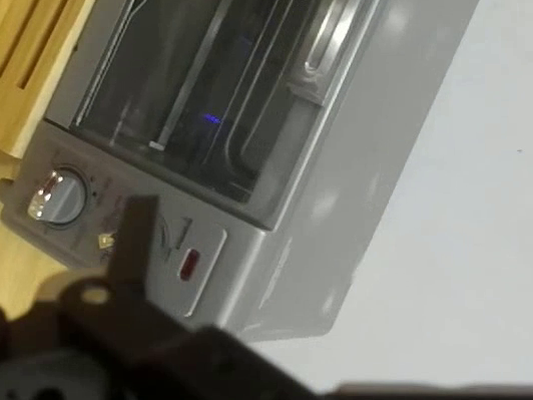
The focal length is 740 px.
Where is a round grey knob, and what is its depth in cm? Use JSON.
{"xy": [56, 205], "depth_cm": 48.3}
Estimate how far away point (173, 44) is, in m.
0.577
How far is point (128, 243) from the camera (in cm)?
13.4
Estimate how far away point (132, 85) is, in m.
0.551
